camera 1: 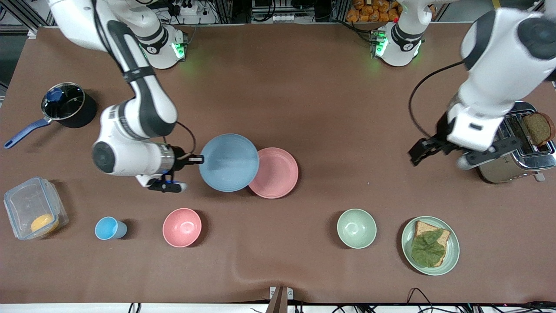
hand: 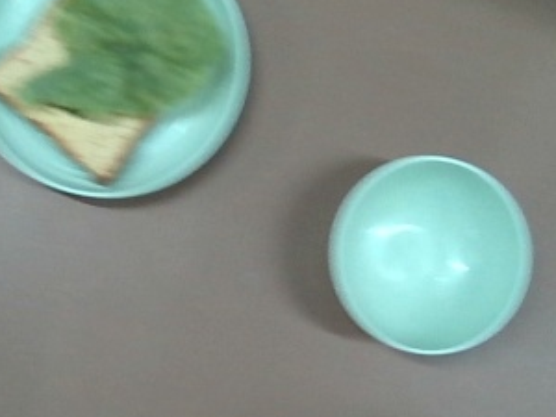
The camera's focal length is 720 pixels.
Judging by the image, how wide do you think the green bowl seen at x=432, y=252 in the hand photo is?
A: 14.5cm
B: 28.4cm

A: 14.5cm

